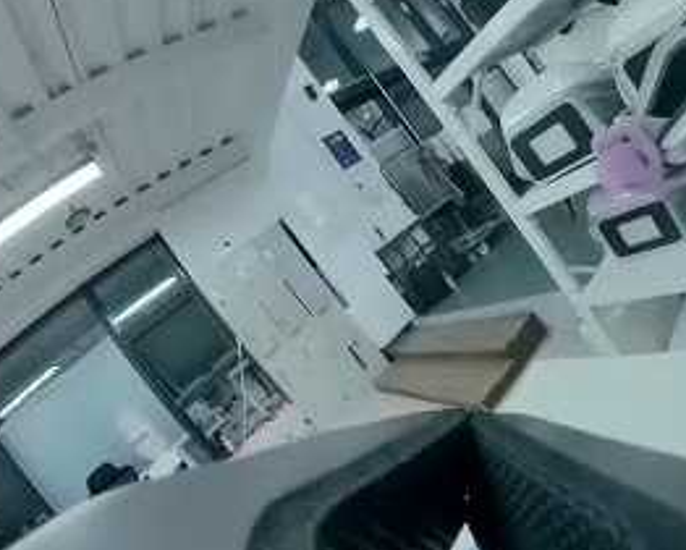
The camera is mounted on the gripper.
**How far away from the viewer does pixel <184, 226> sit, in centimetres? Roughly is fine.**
391 cm

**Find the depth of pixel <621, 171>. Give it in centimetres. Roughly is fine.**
22 cm

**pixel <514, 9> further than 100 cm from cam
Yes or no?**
no

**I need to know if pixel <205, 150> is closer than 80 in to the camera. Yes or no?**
no

